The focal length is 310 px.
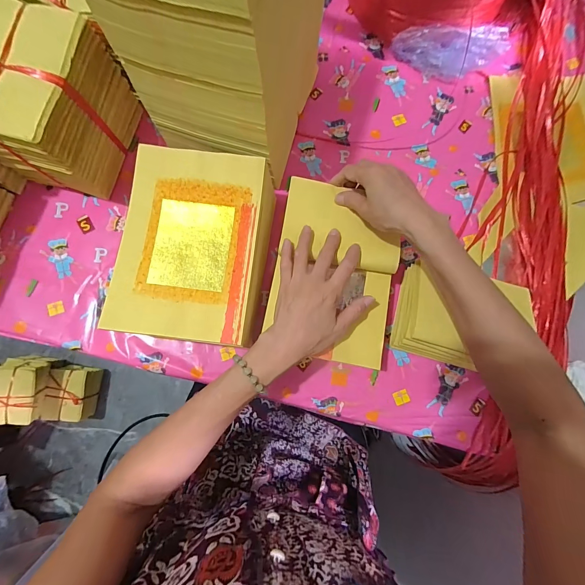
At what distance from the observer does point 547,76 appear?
470mm

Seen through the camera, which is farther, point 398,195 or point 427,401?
point 427,401

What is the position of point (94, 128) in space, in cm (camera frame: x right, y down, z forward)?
(-25.1, -20.7, 38.0)

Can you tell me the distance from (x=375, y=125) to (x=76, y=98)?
1.371 ft

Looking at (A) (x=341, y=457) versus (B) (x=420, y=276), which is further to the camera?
(A) (x=341, y=457)

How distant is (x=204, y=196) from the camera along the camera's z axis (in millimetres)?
377

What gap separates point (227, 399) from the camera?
12.78 inches

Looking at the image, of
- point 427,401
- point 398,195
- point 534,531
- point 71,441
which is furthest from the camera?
point 71,441

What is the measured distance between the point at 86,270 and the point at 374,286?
40.5 cm

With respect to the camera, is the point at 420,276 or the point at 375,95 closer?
the point at 420,276

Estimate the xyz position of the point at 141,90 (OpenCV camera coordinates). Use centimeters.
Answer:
(-17.6, -23.4, 34.9)

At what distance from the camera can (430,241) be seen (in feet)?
1.047

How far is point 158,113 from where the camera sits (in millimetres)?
376

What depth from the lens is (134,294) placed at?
1.141 ft

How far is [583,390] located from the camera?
1.336 ft

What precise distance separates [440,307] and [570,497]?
7.69 inches

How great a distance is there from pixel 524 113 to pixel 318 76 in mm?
335

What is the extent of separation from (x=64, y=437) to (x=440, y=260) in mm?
1341

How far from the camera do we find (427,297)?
14.91 inches

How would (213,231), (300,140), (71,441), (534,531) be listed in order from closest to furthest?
(534,531) → (213,231) → (300,140) → (71,441)

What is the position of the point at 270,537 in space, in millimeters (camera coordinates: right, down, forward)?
(-20, 225, 281)

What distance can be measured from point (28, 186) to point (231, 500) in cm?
51.4

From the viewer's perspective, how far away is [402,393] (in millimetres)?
431
